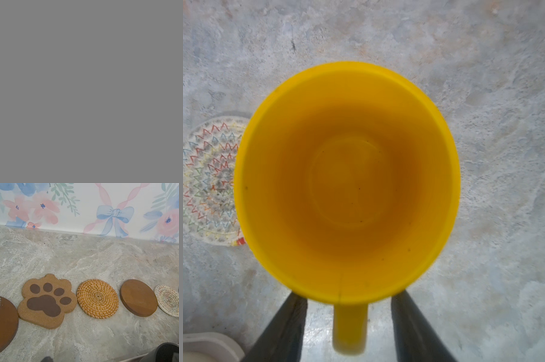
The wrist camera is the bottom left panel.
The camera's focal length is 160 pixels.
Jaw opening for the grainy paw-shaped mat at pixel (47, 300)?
Roughly 11.2 centimetres.
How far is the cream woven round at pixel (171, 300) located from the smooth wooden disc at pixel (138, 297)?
Around 11.4 centimetres.
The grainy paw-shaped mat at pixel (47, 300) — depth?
That's 34.4 centimetres.
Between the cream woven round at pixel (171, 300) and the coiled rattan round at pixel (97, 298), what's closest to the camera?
The coiled rattan round is closer.
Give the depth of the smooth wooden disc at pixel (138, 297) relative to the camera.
Estimated at 43.9 centimetres.
